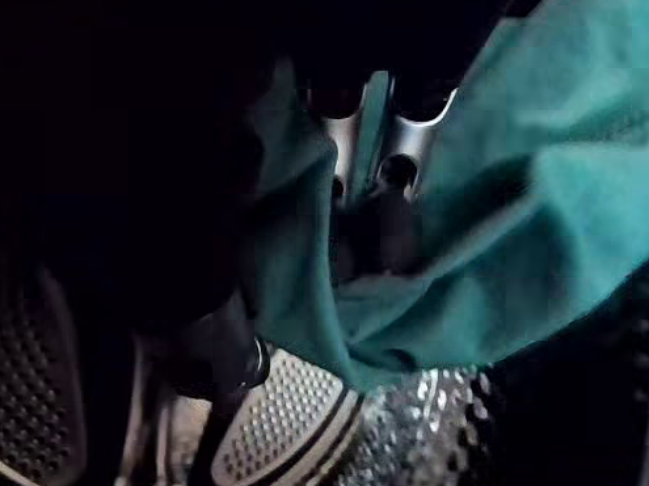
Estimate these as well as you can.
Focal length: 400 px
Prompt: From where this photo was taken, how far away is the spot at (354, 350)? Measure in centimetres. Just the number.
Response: 10.9

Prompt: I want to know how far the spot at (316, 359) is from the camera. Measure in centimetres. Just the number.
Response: 10.1

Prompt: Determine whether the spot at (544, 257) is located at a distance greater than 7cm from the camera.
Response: yes

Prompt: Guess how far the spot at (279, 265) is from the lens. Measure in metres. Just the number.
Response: 0.091

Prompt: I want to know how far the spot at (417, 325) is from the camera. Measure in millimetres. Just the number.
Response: 108

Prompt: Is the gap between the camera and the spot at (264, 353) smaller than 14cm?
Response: yes

